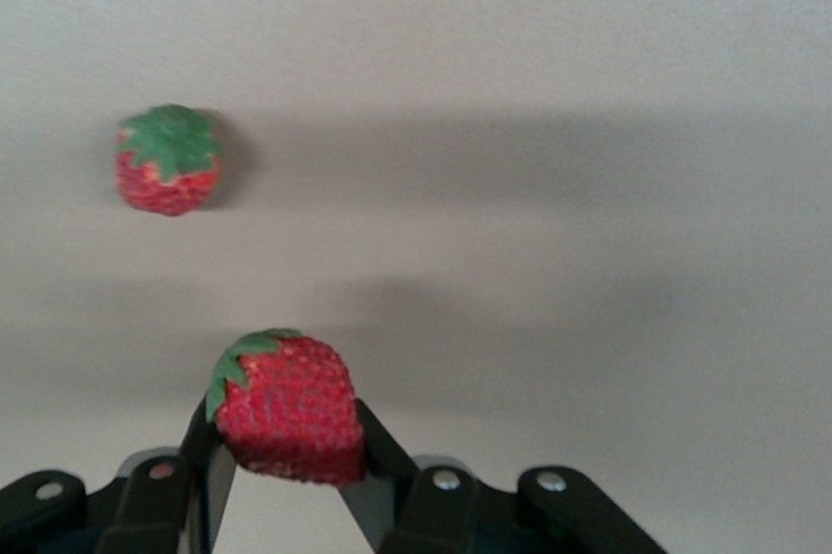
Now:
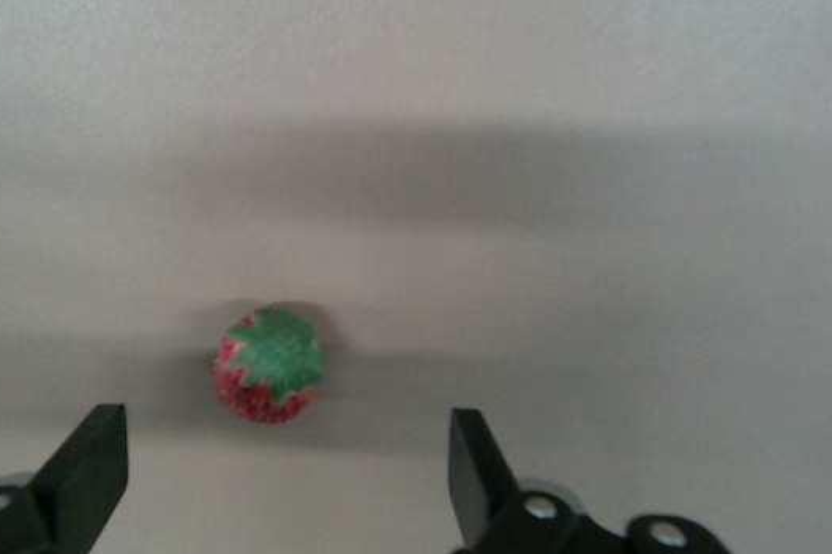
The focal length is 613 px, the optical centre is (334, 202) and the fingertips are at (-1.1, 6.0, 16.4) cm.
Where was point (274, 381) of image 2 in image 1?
[161, 161]
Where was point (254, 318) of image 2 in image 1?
[148, 111]
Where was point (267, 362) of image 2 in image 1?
[153, 141]
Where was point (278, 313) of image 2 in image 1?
[170, 104]
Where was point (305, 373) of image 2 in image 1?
[194, 156]
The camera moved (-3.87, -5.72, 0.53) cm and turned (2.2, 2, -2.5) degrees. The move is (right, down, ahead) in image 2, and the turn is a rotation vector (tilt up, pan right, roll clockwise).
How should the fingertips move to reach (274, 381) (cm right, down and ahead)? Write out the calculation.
In image 1: (161, 161)
Lens distortion: small
Without the rotation = (161, 161) rotated by (-2.2, -2, 2.5) degrees = (140, 176)
Shift in y = 176 - 381 = -205 px
Pixels from centre = 176 - 202 = -26 px
Depth = (focal length * move down - pixels from centre * move ahead) / shift = (613 * (-5.72) - (-26) * 0.53) / (-205) = (-3506.36 - (-13.78)) / (-205) = -3492.58 / (-205) = 17.0 cm
Right of the camera = (x - centre x) * depth / focal length = (274 - 334) * 17.0 / 613 = -1.7 cm
Down from the camera = (y - centre y) * depth / focal length = (381 - 202) * 17.0 / 613 = 5.0 cm
Offset = (right, down, depth) - fingertips = (-1.7, 5.0, 17.0) - (-1.1, 6.0, 16.4) = (-0.6, -1.0, 0.6) cm
Would closing now pinch that exact spot? maybe
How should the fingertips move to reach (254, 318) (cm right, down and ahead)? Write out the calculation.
In image 1: (148, 111)
Lens distortion: small
Without the rotation = (148, 111) rotated by (-2.2, -2, 2.5) degrees = (129, 126)
Shift in y = 126 - 318 = -192 px
Pixels from centre = 126 - 202 = -76 px
Depth = (focal length * move down - pixels from centre * move ahead) / shift = (613 * (-5.72) - (-76) * 0.53) / (-192) = (-3506.36 - (-40.28)) / (-192) = -3466.08 / (-192) = 18.1 cm
Right of the camera = (x - centre x) * depth / focal length = (254 - 334) * 18.1 / 613 = -2.4 cm
Down from the camera = (y - centre y) * depth / focal length = (318 - 202) * 18.1 / 613 = 3.4 cm
Offset = (right, down, depth) - fingertips = (-2.4, 3.4, 18.1) - (-1.1, 6.0, 16.4) = (-1.3, -2.6, 1.7) cm
Would closing now pinch that exact spot? no
